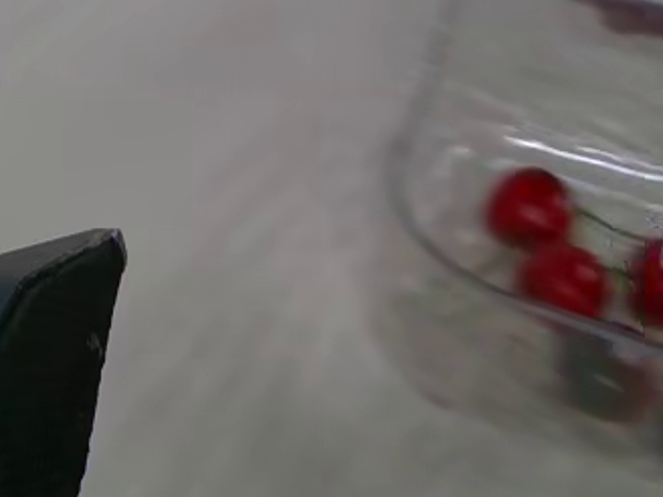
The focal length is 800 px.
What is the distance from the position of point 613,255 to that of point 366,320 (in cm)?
10.0

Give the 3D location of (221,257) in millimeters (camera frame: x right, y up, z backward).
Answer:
(-38, -3, -277)

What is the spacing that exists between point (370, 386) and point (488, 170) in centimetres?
11.1

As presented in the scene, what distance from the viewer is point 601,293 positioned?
266 mm

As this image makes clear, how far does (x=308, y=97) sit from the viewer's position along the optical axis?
0.331 meters

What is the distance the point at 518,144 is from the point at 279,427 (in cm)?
16.0

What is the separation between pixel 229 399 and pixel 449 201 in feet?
0.381

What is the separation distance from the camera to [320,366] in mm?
254

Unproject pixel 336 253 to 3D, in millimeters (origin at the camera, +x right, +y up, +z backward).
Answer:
(2, -1, -282)

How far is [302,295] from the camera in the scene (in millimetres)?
270

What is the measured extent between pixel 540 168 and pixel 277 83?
11.5 cm

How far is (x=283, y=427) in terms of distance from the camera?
9.46 inches

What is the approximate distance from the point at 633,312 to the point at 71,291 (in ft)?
0.773

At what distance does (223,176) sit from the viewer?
30.0 centimetres

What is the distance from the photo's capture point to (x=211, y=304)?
26.5cm

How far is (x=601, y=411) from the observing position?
25.5 cm

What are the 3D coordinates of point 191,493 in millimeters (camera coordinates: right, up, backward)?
(-39, -67, -224)

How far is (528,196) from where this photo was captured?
0.286 m
